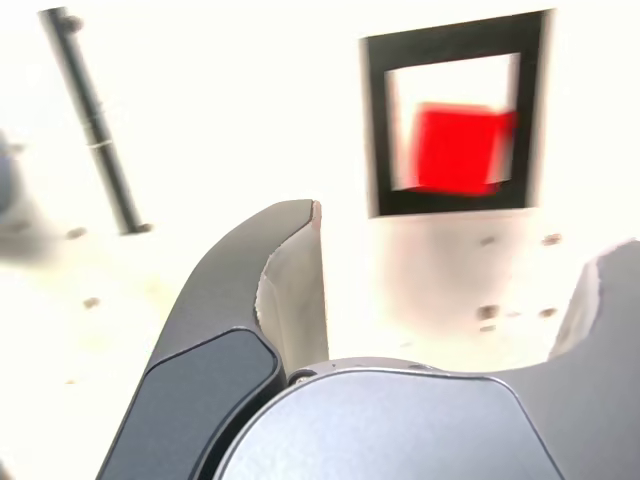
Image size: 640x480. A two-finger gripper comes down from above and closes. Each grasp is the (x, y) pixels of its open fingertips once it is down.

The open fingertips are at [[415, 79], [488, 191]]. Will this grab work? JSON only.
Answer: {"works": true}

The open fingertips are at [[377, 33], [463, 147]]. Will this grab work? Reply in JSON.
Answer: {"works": false, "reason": "finger_hits_object"}

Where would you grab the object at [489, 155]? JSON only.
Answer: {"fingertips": [[392, 139], [504, 144]]}

